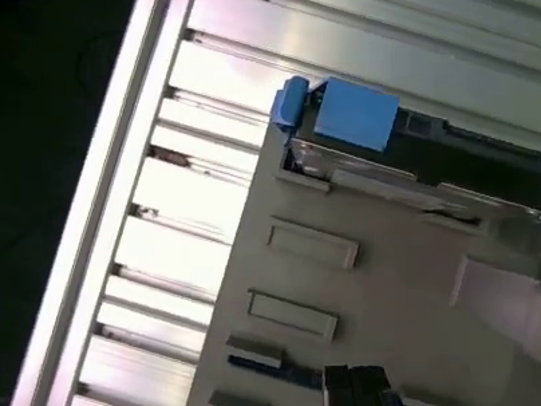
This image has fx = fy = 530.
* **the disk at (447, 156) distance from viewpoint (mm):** 184
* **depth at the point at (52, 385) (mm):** 357
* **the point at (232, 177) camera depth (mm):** 350
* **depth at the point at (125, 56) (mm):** 352
